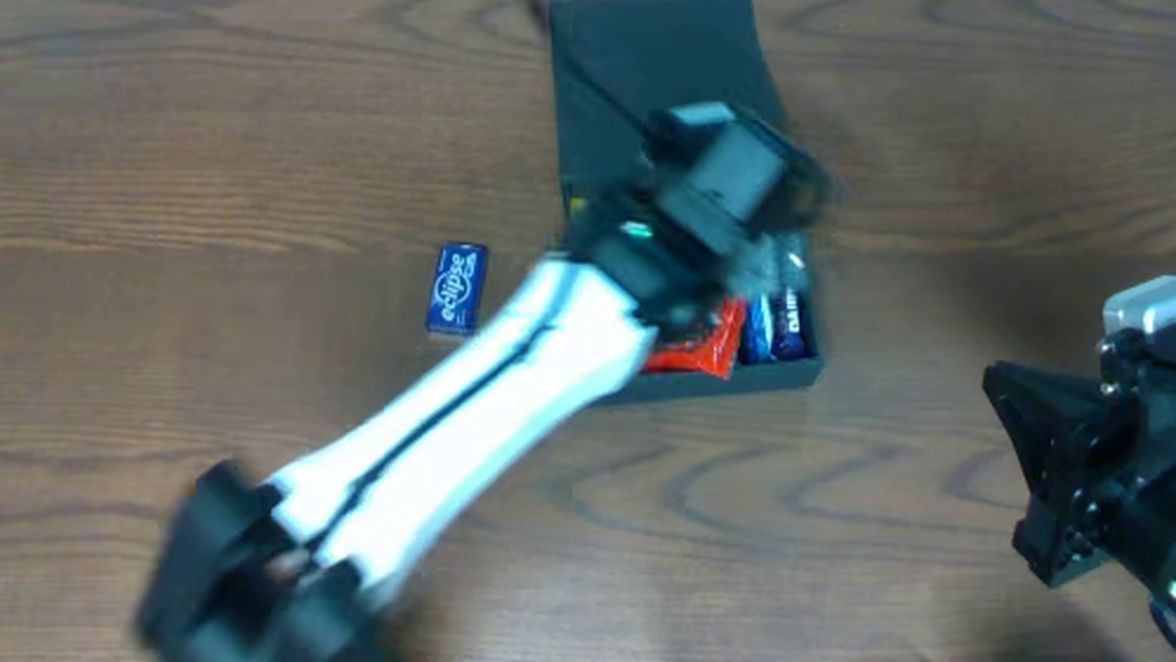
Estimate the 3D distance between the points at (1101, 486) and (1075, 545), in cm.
3.4
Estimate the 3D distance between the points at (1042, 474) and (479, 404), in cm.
26.9
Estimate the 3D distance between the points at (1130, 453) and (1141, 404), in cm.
3.3
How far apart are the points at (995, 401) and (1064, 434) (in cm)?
6.6
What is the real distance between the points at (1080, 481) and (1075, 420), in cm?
3.7
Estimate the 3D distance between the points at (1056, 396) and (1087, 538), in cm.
6.5
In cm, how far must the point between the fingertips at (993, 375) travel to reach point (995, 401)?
1.4
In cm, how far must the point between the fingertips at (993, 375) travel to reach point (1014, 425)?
3.0
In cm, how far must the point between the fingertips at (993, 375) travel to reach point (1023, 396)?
3.4
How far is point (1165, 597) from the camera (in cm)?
44.4
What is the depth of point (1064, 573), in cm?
47.6
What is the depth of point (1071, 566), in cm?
47.5
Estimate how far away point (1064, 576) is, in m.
0.477
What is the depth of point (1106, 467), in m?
0.448
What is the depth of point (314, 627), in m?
0.405
